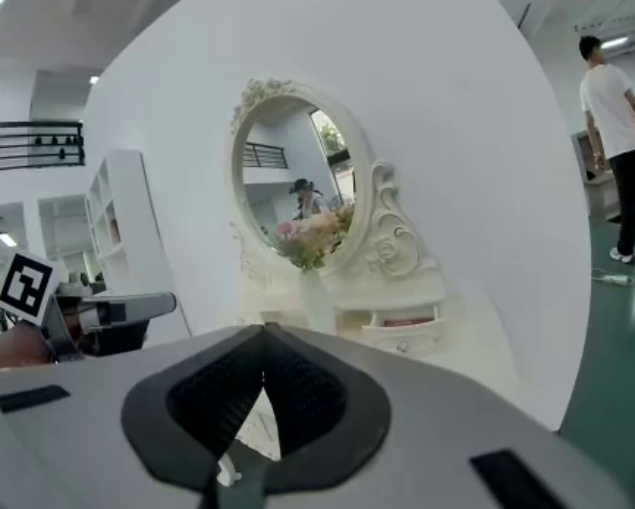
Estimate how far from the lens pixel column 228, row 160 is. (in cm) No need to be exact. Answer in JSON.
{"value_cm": 75}

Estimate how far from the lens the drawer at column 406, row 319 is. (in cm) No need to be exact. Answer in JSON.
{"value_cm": 55}

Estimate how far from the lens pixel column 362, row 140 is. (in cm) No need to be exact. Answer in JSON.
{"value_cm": 57}

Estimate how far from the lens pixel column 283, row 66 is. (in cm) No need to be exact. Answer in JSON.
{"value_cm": 59}

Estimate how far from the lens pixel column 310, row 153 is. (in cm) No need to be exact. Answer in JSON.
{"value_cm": 67}

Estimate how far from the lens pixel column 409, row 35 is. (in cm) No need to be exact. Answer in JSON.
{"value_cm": 44}

